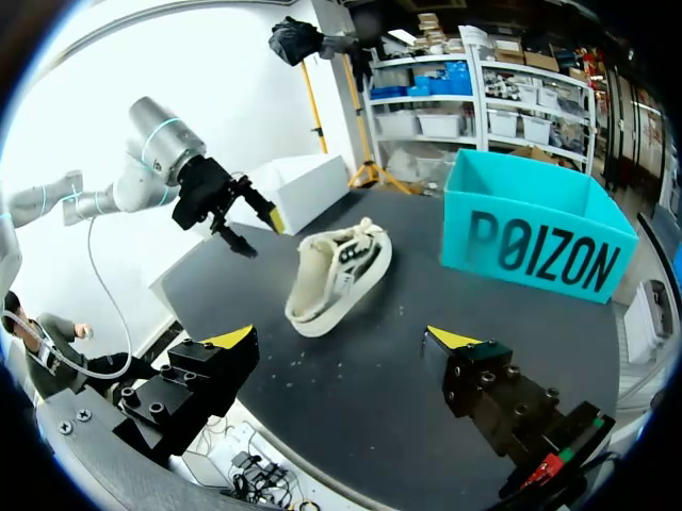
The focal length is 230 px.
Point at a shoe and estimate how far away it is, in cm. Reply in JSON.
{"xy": [336, 272], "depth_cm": 34.5}
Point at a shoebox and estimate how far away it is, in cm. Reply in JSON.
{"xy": [533, 250], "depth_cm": 26.5}
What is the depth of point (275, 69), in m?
1.515
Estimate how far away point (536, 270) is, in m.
0.277
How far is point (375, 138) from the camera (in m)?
2.266
